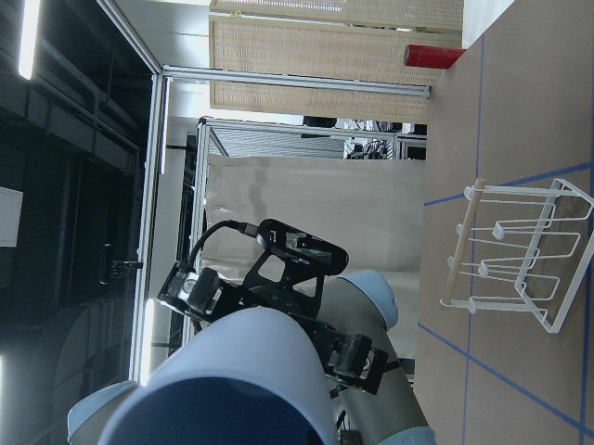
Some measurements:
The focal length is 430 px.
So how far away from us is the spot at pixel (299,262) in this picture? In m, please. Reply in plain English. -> The spot at pixel (299,262) appears at a camera distance of 0.40 meters.
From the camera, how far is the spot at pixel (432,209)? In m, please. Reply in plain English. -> Relative to the camera, the spot at pixel (432,209) sits at a depth of 1.37 meters.
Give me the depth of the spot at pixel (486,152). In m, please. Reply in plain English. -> The spot at pixel (486,152) lies at roughly 1.01 meters from the camera.
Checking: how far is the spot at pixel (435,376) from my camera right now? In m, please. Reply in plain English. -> The camera sees the spot at pixel (435,376) at a depth of 1.25 meters.
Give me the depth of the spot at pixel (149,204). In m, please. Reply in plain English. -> The distance from the camera to the spot at pixel (149,204) is 1.53 meters.
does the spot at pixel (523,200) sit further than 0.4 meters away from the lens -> Yes.
